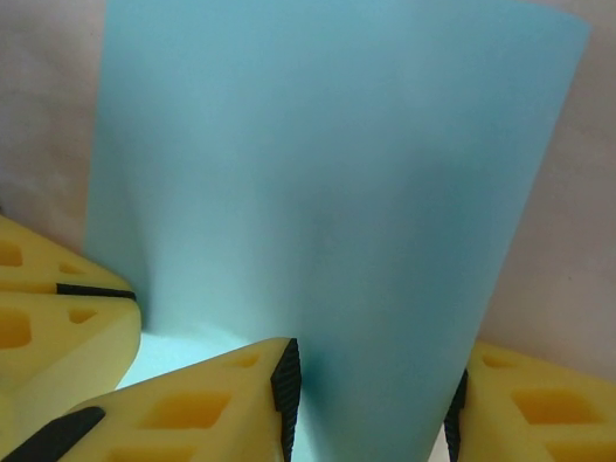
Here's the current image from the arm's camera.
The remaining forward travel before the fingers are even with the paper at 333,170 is 1.2cm.
